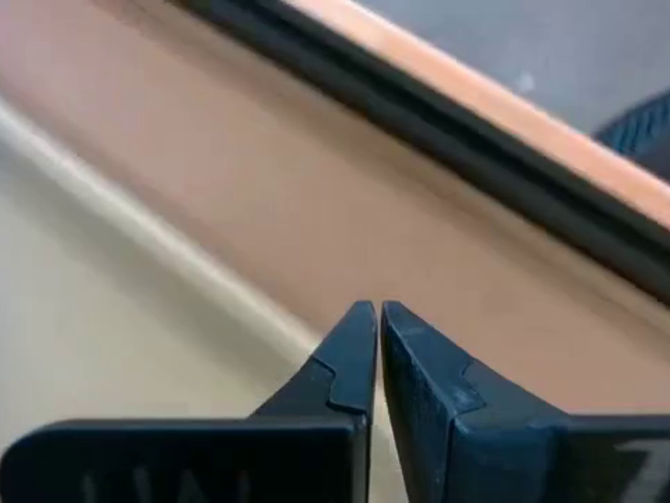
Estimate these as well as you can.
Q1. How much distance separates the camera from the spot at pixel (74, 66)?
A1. 21.1cm

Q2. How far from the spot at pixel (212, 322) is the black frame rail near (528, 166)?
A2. 14.1cm

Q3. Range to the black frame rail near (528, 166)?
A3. 17.4cm

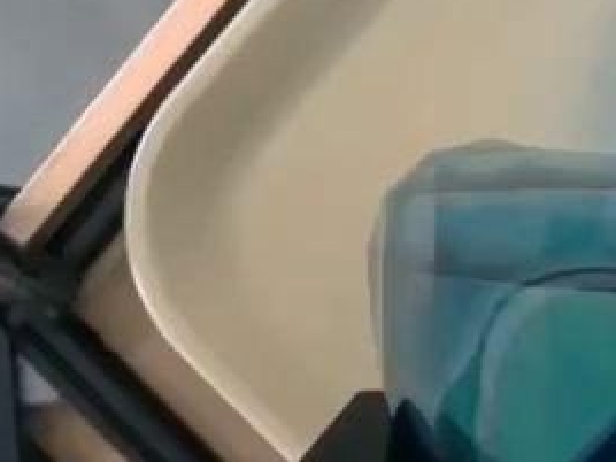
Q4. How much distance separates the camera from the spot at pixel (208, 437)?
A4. 31.8cm

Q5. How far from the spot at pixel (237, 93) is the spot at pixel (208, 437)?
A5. 14.6cm

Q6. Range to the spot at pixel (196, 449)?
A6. 31.4cm

